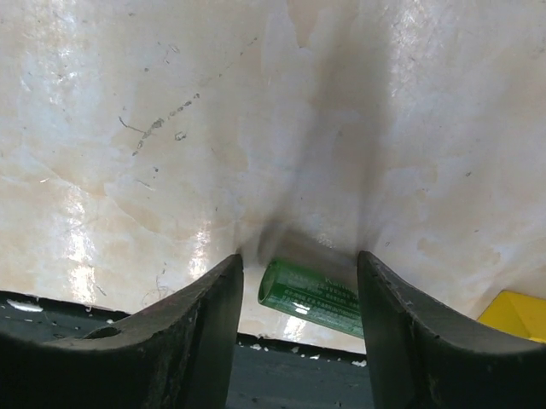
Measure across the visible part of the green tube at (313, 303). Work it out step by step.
True size ~ 1.8 cm
Edge pixels: (308, 320), (323, 277)
Size in the image = sqrt((323 - 308)**2 + (320 - 277)**2) = 46 px
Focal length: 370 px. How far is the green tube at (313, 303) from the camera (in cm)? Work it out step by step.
Distance from the camera = focal length * true size / size in the image = 370 * 1.8 / 46 = 14.5 cm
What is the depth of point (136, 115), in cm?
11.6
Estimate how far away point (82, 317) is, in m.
0.17
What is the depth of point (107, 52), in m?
0.11
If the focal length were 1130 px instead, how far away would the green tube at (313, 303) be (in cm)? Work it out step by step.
Distance from the camera = focal length * true size / size in the image = 1130 * 1.8 / 46 = 44.2 cm
